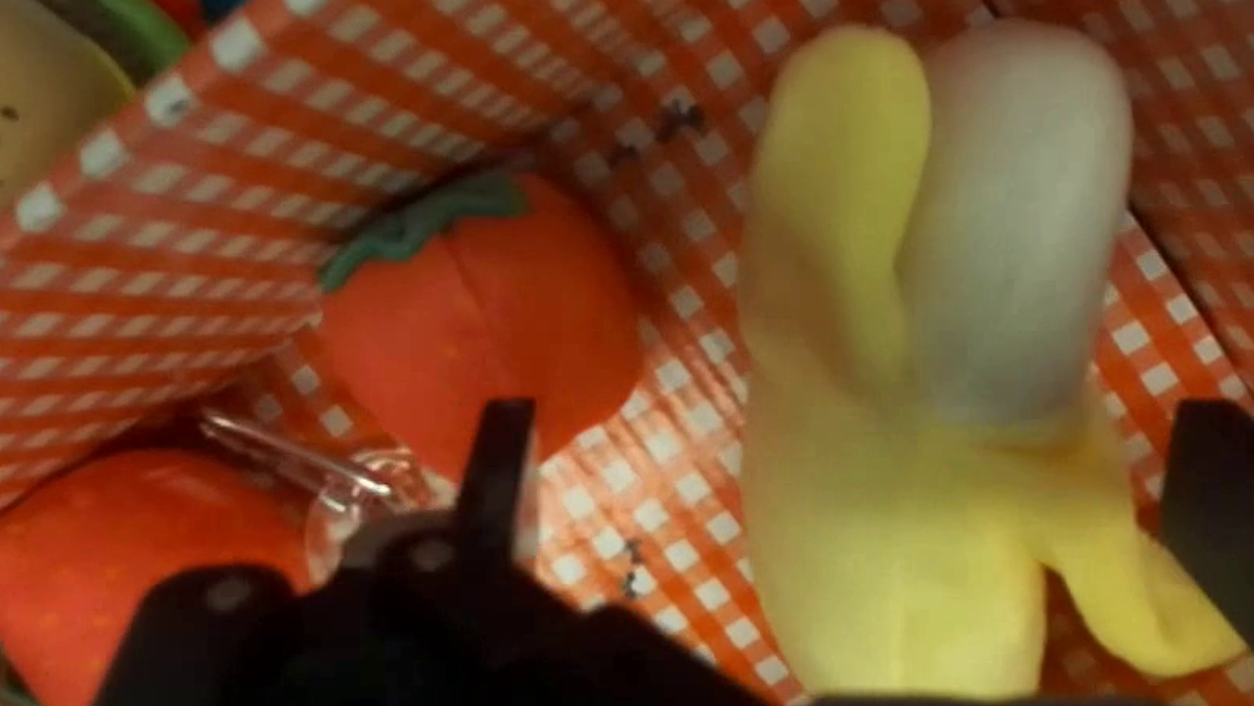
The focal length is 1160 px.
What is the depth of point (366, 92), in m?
0.16
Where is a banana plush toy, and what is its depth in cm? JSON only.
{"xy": [865, 516], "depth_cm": 17.1}
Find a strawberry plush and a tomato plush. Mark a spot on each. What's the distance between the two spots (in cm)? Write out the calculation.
Strawberry plush: pixel (132, 561), depth ≈ 20.0 cm
Tomato plush: pixel (486, 311), depth ≈ 18.3 cm
Difference in the image plane ≈ 7.6 cm
Depth difference = 20.0 − 18.3 = 1.7 cm
Total distance = √(difference in the image plane² + depth difference²) = √(7.6² + 1.7²) = 7.8 cm
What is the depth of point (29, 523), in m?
0.20
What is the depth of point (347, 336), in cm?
18.9
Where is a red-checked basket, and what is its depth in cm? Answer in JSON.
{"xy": [281, 119], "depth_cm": 14.9}
